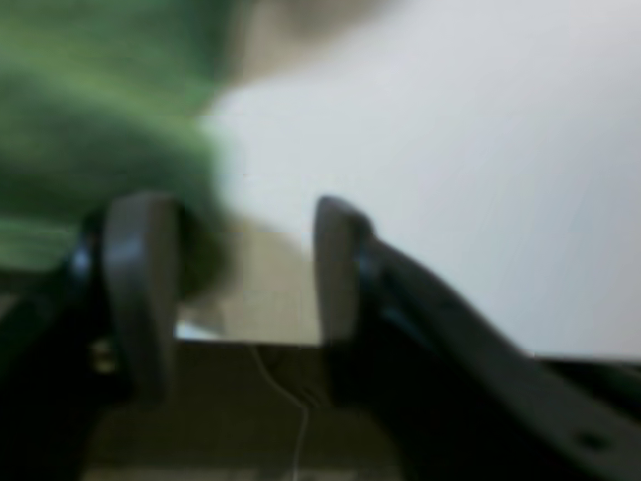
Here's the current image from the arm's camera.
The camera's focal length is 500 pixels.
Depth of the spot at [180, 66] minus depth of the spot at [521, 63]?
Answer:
Around -3.5 cm
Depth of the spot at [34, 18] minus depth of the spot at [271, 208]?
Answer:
Around -3.5 cm
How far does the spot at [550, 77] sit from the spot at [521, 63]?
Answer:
Around 1.2 cm
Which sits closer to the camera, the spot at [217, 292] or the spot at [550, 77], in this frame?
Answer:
The spot at [217, 292]
